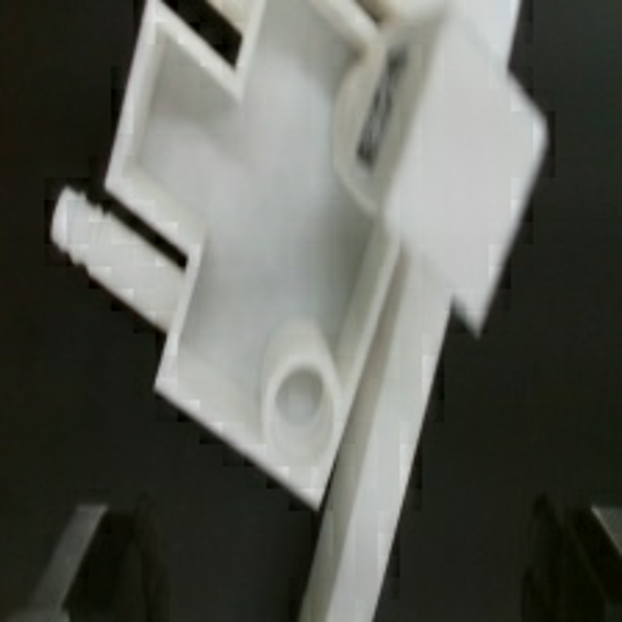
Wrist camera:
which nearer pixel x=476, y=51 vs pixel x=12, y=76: Pixel x=476, y=51
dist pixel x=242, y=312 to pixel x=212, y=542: 66 millimetres
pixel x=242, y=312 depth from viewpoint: 194 millimetres
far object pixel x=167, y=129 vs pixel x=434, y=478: Pixel x=434, y=478
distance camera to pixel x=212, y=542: 210 millimetres
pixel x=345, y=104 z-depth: 171 millimetres
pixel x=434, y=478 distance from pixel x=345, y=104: 118 millimetres
